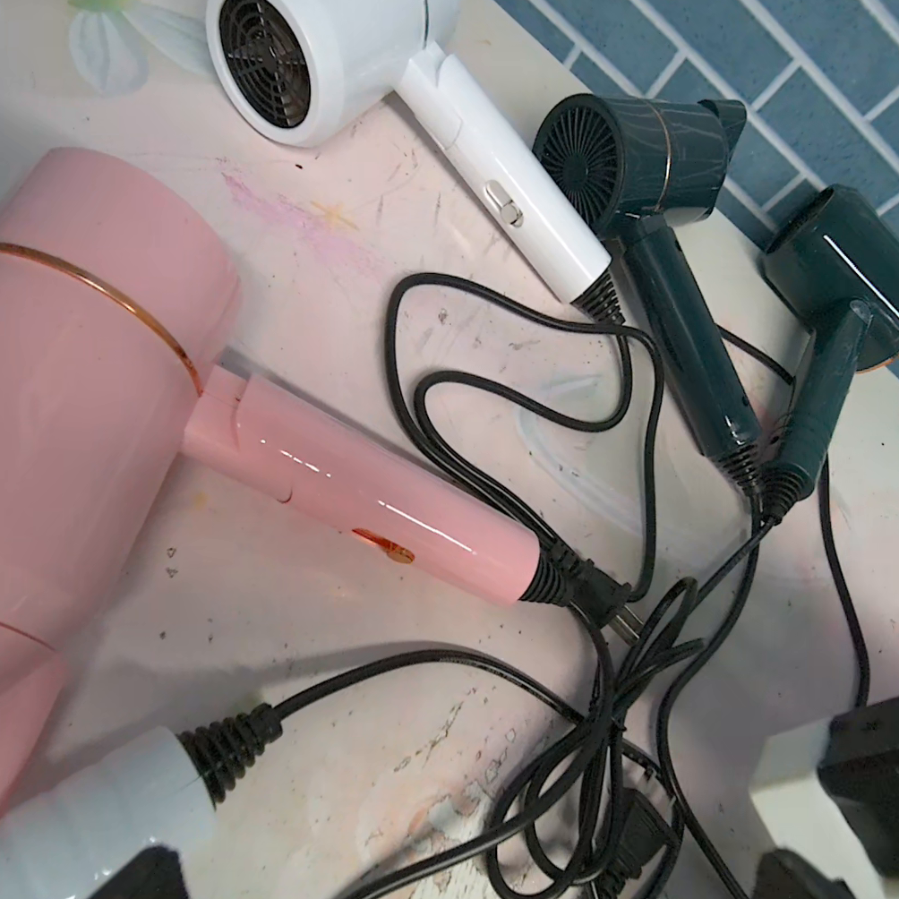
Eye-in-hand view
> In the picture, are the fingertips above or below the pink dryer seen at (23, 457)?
below
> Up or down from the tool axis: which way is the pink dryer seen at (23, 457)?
up
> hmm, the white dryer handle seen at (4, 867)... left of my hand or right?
left
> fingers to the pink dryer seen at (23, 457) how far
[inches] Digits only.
5.2
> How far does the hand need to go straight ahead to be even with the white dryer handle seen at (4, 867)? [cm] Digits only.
2.6
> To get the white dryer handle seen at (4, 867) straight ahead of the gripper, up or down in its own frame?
down
